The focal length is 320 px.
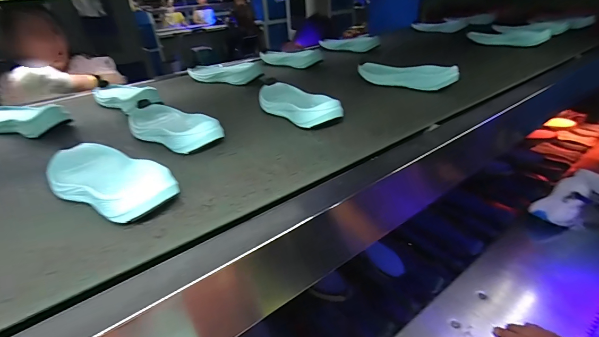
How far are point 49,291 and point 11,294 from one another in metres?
0.032

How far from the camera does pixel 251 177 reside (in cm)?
40.8

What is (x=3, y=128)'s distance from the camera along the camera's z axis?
0.593 m

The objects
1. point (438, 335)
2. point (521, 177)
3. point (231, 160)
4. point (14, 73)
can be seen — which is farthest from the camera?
point (521, 177)

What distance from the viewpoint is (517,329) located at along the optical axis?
608 mm

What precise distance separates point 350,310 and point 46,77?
0.912 meters

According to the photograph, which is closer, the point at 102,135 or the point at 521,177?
the point at 102,135

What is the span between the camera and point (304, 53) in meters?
0.910

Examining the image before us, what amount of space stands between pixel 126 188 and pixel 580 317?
884 mm

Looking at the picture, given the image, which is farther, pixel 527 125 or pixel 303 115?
pixel 527 125

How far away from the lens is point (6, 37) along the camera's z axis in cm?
105.5

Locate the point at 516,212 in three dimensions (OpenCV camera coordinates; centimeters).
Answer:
(69.6, 14.2, 101.7)

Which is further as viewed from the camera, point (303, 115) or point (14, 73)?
point (14, 73)

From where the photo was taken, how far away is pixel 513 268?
30.32 inches

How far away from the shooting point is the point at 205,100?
72.7cm

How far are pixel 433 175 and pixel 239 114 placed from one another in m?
0.993

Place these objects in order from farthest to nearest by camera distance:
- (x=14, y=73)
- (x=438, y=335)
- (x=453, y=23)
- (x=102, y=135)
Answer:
1. (x=453, y=23)
2. (x=14, y=73)
3. (x=438, y=335)
4. (x=102, y=135)

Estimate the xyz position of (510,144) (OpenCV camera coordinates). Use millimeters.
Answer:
(854, -98, 1283)

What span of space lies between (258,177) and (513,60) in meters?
1.093

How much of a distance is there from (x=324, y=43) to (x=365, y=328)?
3.072 feet

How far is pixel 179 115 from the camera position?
57.2 cm

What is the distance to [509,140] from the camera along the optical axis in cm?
128.3

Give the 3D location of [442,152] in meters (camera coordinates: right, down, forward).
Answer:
(0.599, -0.068, 1.333)
